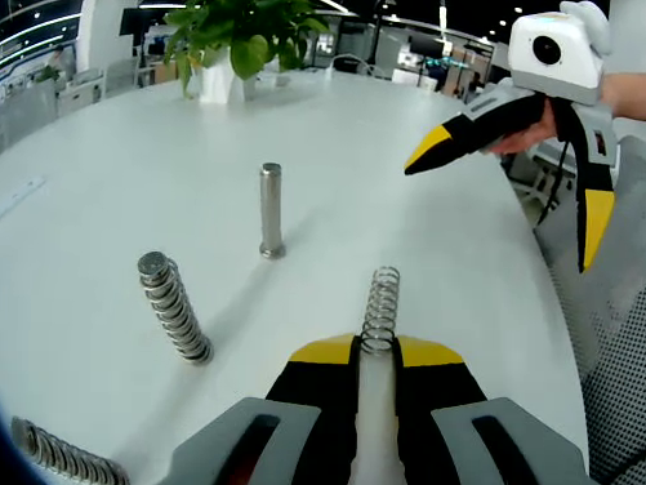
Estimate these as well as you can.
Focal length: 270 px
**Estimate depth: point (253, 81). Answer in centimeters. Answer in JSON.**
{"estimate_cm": 53.6}

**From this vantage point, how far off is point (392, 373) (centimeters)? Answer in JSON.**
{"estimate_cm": 11.8}

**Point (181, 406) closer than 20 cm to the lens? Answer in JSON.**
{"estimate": true}

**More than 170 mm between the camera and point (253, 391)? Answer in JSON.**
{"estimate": false}

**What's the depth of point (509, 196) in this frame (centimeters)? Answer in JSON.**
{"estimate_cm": 28.1}

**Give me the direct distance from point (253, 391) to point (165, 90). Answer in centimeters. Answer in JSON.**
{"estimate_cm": 92.6}

